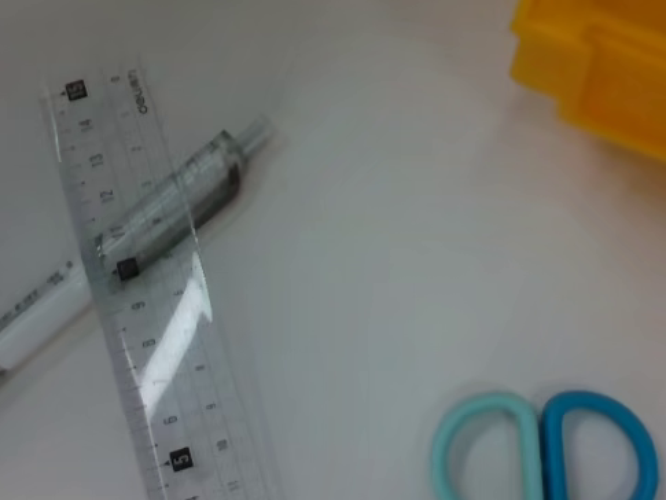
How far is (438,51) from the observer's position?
23.3 cm

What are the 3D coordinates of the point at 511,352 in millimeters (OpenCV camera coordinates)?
(45, 26, 210)

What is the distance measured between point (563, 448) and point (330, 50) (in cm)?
12.3

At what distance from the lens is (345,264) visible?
218mm

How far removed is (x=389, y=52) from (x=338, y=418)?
10.2cm

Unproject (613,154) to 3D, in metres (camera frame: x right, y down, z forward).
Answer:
(0.073, -0.025, 0.222)

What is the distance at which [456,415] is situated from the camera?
20.5 centimetres

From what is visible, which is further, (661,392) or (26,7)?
(26,7)

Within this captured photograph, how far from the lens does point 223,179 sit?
0.220m

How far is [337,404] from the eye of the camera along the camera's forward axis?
20.9cm

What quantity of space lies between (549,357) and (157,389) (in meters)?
0.100

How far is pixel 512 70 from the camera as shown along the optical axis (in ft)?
0.627

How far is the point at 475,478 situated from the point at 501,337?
0.035 m

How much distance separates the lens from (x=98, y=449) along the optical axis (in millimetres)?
209

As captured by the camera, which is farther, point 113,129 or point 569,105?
point 113,129

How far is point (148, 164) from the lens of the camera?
0.718 feet

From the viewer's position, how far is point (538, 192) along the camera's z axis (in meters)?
0.221

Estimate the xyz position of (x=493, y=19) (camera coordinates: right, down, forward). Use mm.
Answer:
(44, -64, 234)

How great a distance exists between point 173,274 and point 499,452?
0.094 meters
